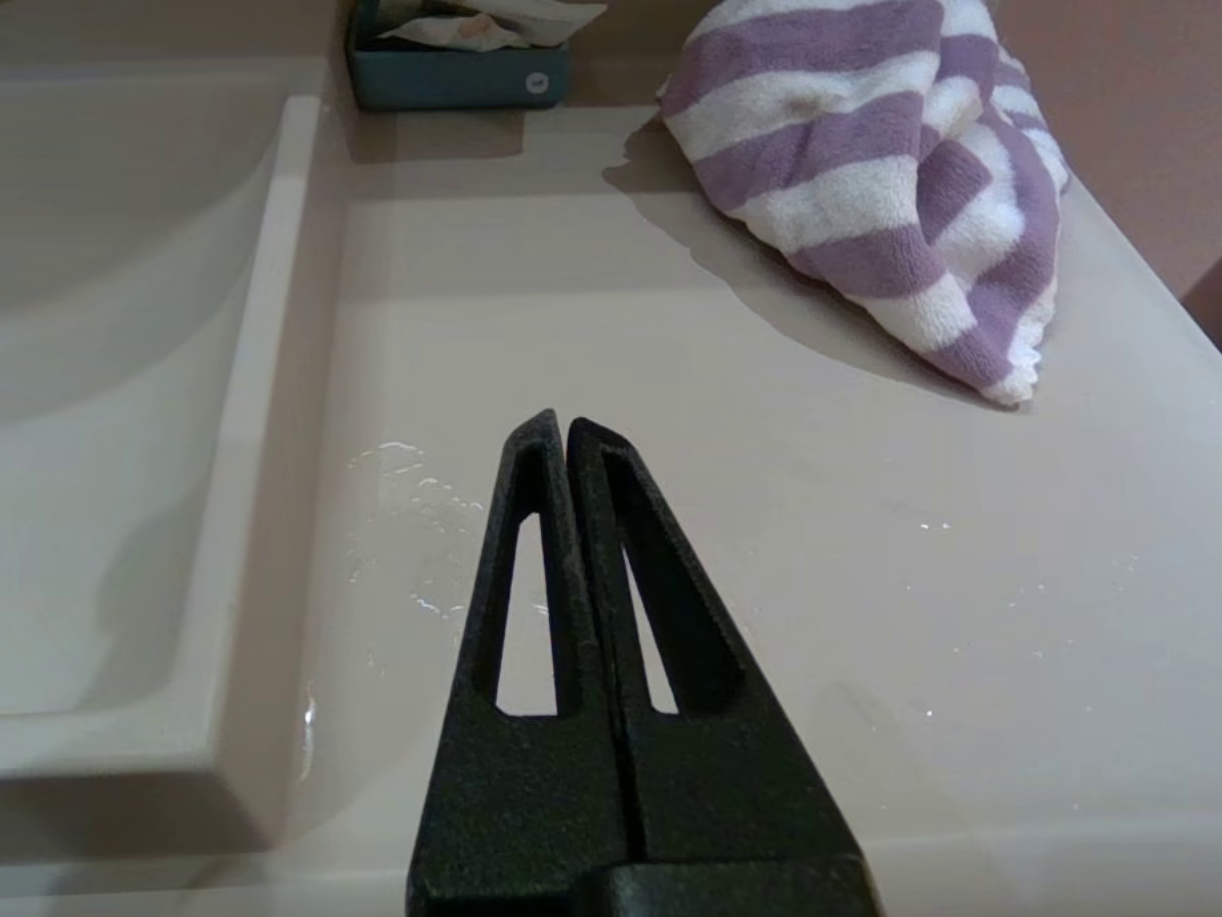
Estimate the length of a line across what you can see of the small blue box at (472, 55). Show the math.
Real size ~ 11.0 cm
Edge pixels: (348, 55), (569, 55)
Size in the image = 569 - 348 = 221 px
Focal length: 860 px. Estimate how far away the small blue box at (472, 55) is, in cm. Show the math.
Depth = focal length * real size / size in the image = 860 * 11.0 / 221 = 42.8 cm
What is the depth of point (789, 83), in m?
0.34
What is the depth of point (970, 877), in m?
0.23
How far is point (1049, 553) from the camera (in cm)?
28.8
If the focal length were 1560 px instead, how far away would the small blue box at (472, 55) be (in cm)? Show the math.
Depth = focal length * real size / size in the image = 1560 * 11.0 / 221 = 77.6 cm
